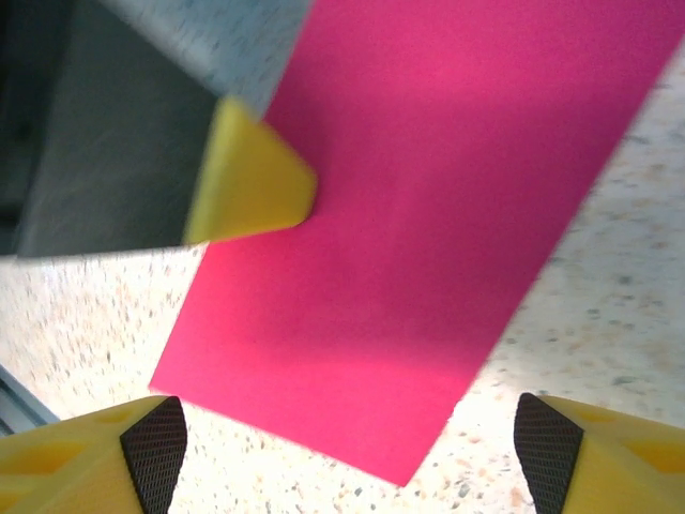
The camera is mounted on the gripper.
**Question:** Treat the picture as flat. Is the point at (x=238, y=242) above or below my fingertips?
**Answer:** Above.

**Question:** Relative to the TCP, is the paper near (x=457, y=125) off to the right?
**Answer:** Yes.

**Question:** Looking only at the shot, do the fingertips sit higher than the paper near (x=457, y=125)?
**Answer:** No.

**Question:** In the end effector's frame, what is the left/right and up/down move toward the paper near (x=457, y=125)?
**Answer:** Right by 0.034 m and up by 0.052 m.

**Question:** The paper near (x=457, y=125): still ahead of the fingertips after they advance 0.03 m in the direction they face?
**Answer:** Yes.

